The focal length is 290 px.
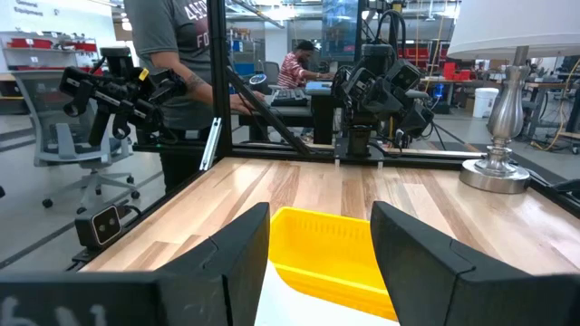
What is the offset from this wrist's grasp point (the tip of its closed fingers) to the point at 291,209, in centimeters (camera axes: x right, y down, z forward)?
(-0.9, 4.0, 27.0)

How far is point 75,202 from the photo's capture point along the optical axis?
2022 millimetres

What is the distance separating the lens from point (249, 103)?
0.772m

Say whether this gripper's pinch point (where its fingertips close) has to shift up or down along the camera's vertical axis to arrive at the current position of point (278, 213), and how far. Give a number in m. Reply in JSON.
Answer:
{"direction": "down", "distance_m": 0.043}

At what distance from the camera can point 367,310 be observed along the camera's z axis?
0.256 m

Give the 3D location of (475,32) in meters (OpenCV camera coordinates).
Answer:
(0.351, -0.252, 0.552)

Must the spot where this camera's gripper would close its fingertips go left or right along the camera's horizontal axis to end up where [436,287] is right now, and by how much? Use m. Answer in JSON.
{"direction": "right", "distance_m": 0.022}

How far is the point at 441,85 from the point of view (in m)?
4.410

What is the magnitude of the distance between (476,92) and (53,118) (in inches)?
185.07

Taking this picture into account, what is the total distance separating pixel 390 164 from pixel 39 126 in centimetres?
184.6

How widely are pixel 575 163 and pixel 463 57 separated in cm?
335.6

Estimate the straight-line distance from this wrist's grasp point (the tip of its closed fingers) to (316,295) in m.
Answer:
0.192

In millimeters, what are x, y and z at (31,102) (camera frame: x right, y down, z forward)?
(-1379, -328, 1543)

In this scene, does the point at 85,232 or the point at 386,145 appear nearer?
the point at 85,232

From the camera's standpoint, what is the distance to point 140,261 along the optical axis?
38.3 centimetres

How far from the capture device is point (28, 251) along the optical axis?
1.499 metres

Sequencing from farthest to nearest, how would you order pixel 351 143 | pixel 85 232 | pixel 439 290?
pixel 351 143, pixel 85 232, pixel 439 290

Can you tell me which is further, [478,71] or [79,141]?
[478,71]

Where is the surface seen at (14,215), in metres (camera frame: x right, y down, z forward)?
(-1.746, 0.326, 1.835)

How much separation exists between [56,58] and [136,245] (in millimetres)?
4398

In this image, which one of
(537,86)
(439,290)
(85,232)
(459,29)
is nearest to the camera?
(439,290)

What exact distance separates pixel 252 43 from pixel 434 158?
3.961 m

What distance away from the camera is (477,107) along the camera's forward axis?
4.110 meters

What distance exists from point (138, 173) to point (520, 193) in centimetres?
249.3

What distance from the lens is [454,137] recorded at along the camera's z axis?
10.358 ft

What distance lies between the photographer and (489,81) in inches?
158.07

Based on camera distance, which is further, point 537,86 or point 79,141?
point 537,86
